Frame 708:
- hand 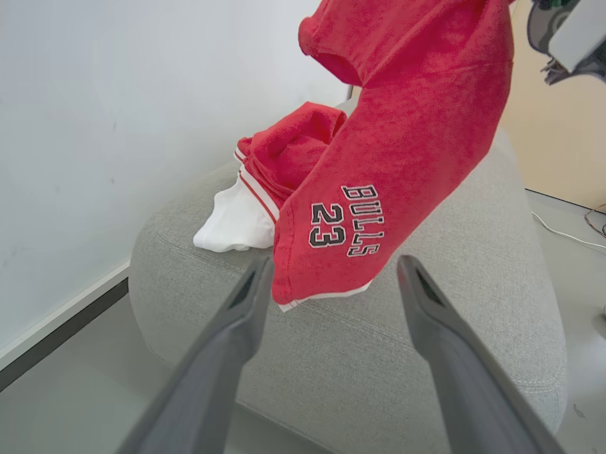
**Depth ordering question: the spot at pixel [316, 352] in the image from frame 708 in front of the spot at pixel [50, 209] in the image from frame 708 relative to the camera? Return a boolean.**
True

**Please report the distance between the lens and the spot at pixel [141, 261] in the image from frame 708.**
15.7in

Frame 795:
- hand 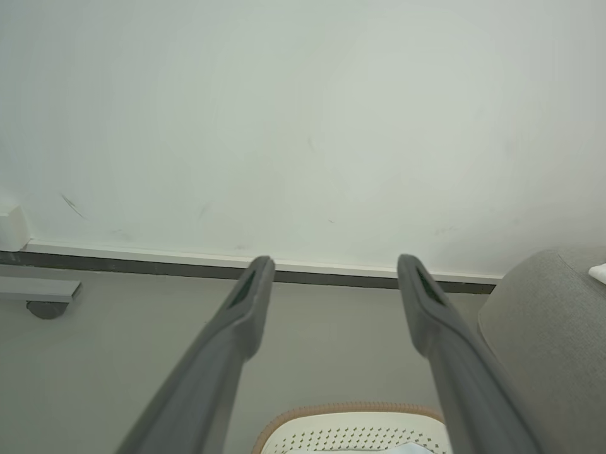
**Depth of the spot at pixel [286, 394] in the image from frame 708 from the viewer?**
14.1in

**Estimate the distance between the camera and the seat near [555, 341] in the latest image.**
17.4in

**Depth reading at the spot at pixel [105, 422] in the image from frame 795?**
19.3in

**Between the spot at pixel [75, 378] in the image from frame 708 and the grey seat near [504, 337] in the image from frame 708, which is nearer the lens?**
The grey seat near [504, 337] in the image from frame 708

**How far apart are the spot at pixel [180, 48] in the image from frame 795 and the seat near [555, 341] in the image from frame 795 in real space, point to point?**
30.4in

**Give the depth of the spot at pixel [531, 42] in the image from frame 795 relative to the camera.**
21.0in

